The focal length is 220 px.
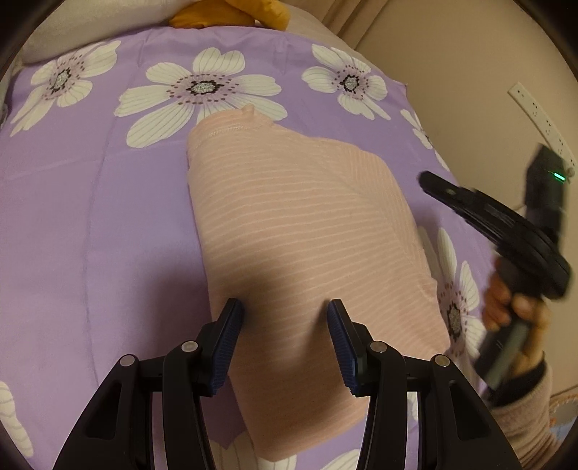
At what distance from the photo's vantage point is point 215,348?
0.08 metres

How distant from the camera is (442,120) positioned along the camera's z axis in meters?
0.68

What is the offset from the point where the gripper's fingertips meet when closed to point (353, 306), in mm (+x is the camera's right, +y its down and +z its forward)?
(41, 2, 1)

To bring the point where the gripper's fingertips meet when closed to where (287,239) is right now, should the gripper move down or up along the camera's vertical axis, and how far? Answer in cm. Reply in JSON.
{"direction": "up", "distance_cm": 4.0}

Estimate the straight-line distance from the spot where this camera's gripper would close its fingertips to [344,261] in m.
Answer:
0.05

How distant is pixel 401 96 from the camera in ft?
1.56

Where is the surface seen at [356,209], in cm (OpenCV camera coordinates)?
(5.2, -3.0, 16.4)

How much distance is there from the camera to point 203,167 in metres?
0.14

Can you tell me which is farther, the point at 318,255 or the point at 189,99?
the point at 189,99

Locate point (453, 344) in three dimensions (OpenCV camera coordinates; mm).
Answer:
(207, 121, 202)

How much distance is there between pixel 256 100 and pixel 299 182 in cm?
20.1

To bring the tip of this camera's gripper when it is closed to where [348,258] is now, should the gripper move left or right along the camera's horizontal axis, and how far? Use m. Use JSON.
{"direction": "right", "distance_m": 0.041}

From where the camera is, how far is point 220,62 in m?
0.27

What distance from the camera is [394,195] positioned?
0.21 meters

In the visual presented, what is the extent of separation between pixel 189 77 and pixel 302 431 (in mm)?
418

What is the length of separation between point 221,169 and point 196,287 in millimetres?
80

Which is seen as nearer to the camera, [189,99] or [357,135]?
[189,99]

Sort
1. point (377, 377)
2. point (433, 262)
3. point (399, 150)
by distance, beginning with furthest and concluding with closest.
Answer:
1. point (399, 150)
2. point (433, 262)
3. point (377, 377)

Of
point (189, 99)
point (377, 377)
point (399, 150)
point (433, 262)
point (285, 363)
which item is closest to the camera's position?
point (377, 377)

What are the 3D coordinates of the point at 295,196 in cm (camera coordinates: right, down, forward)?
(0.5, -3.3, 13.9)

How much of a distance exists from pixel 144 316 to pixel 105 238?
6.7 centimetres

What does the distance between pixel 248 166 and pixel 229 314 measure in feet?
0.30

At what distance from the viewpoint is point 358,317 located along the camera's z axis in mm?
130

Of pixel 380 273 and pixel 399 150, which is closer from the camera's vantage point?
pixel 380 273

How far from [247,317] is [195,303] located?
44 millimetres

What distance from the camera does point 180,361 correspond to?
0.07 metres

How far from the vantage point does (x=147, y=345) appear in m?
0.11
